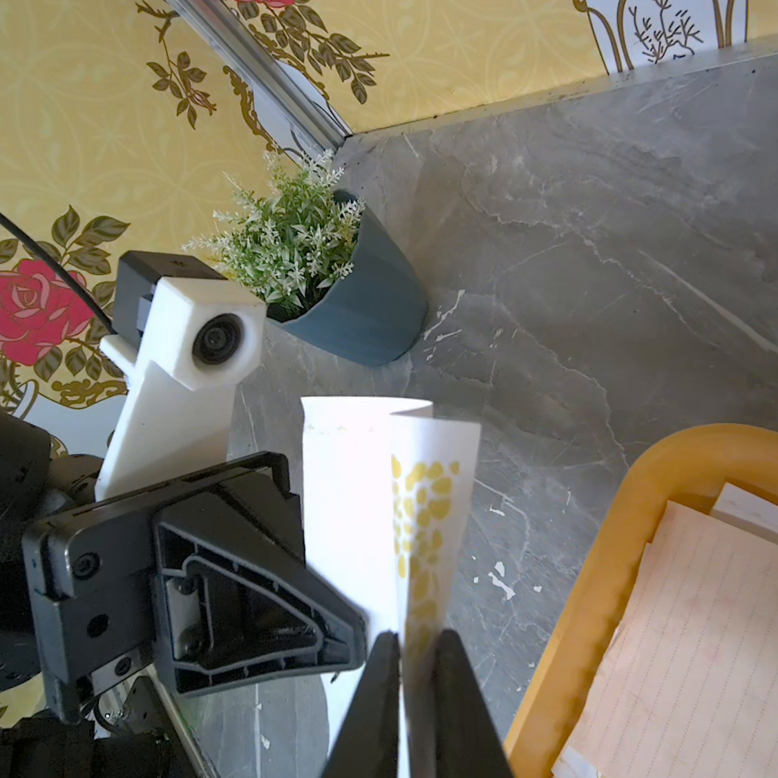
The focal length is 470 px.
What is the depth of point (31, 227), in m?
0.552
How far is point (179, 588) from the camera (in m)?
0.140
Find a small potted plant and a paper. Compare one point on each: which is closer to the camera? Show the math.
Small potted plant: pixel (305, 247), depth ≈ 37.1 cm
Paper: pixel (729, 700), depth ≈ 21.7 cm
Compare the depths: 21.7 < 37.1
Closer to the camera: paper
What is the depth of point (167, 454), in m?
0.161
